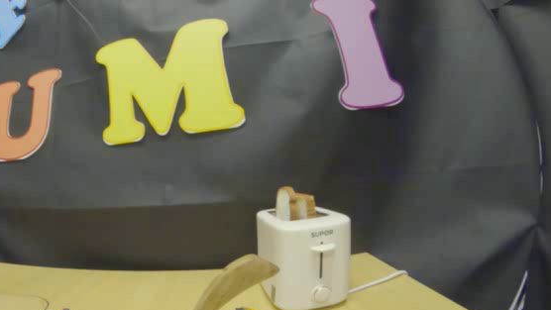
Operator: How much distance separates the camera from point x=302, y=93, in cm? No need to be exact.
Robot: The camera is 70 cm from point x=302, y=93.
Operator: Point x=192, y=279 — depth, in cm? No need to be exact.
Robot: It's about 64 cm away.
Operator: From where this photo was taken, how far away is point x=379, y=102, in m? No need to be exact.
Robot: Approximately 0.70 m.
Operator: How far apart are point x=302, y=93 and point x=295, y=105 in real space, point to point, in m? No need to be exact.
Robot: About 0.03 m apart.
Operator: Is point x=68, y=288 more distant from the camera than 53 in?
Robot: Nope.
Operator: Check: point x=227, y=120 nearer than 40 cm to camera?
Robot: Nope.
